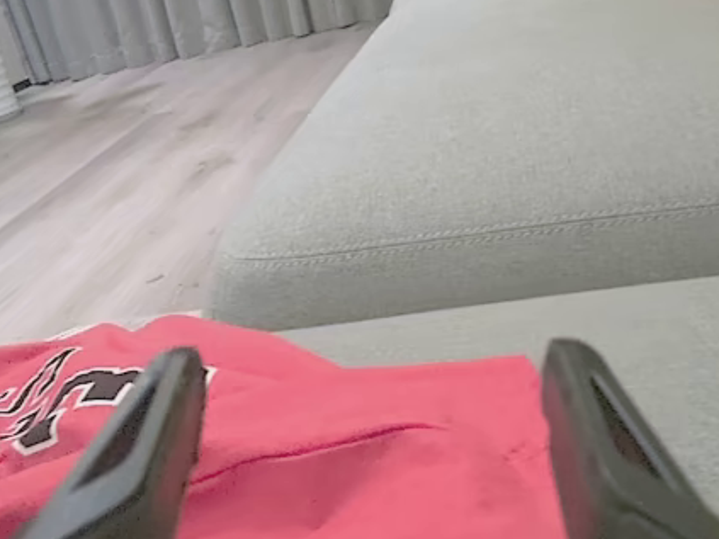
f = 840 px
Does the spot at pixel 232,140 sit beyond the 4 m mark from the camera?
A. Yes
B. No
B
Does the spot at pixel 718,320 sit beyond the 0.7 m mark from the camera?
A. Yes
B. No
B
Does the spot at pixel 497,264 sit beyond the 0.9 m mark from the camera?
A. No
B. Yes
A
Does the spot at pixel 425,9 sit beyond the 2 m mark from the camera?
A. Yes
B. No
B
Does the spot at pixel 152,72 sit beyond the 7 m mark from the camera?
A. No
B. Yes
A
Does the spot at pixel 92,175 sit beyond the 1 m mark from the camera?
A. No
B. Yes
B
